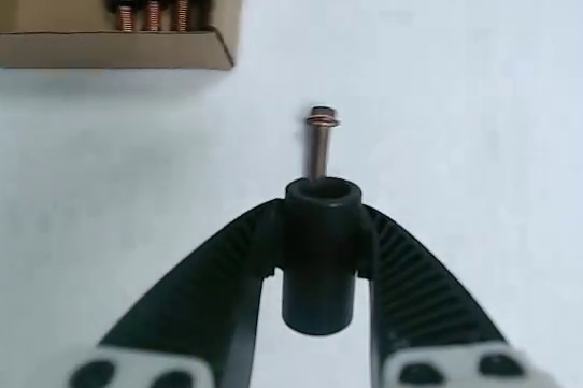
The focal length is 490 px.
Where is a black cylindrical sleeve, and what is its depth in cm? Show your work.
Location: (322, 256)
Endpoints: (321, 334), (323, 179)
Apparent span = sqrt((323 - 321)**2 + (334 - 179)**2) = 155 px
Actual span ~ 4.1 cm
Depth = focal length * actual span / apparent span = 490 * 4.1 / 155 = 13.0 cm
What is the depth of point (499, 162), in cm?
27.6
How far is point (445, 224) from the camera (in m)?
0.270
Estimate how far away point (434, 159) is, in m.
0.277
